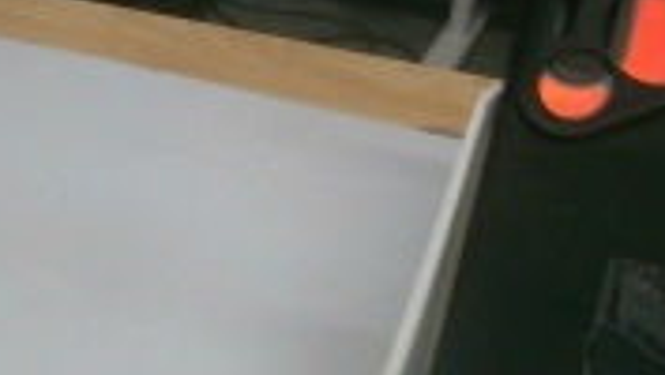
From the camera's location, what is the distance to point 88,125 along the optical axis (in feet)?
1.28

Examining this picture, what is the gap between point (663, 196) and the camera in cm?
23.1

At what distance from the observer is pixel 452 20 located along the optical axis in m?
1.79

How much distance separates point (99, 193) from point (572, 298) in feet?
0.66

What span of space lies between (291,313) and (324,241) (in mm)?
43

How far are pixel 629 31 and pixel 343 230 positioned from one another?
5.60 inches

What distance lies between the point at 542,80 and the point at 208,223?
0.15 m

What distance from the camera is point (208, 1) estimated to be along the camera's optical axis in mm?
1931

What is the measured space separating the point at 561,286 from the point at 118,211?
183 mm

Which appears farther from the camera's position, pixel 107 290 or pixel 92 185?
pixel 92 185

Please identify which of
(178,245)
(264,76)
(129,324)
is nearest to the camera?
(129,324)

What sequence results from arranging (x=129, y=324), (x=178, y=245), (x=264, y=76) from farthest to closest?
(x=264, y=76), (x=178, y=245), (x=129, y=324)

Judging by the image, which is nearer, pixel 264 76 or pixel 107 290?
pixel 107 290

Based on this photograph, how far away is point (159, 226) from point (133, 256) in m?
0.02

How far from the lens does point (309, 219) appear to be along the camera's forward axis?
345 millimetres

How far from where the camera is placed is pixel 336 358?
0.29 m

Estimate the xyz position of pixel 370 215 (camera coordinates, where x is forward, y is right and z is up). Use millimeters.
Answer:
(350, 14, -12)

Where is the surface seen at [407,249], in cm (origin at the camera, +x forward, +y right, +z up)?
(33.4, 2.8, -2.5)

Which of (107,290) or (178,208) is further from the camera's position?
(178,208)

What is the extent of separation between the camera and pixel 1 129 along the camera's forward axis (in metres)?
0.38

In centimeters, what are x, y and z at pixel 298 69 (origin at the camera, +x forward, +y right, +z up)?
(48.5, -2.2, 6.8)

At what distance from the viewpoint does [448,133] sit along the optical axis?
17.07 inches

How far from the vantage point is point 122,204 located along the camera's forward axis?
13.50 inches
